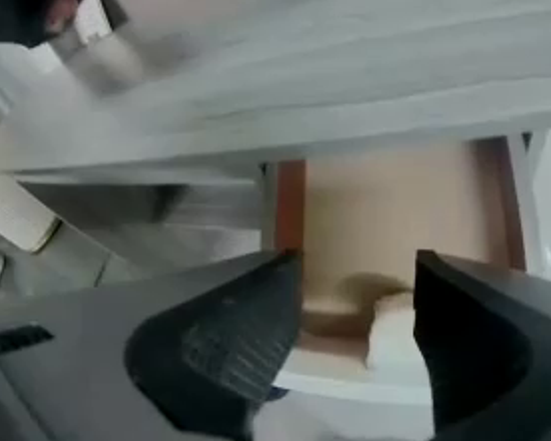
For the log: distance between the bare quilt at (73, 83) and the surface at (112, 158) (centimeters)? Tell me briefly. No bare quilt in view, so I can't say.
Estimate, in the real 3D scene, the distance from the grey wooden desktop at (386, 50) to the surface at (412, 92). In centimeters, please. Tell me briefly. I'd say 4.5 cm.
